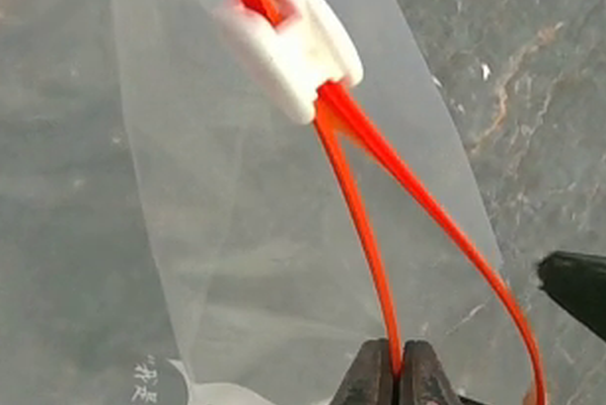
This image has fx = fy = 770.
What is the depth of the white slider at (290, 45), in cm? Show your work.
Actual size ≈ 1.6 cm
Edges: (253, 73), (332, 14)
Size in the image = √((332 − 253)² + (73 − 14)²) = 99 px
Distance = focal length × actual size / size in the image = 770 × 1.6 / 99 = 12.4 cm
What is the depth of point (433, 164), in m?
0.454
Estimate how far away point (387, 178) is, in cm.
43.1
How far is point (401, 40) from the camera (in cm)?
45.3
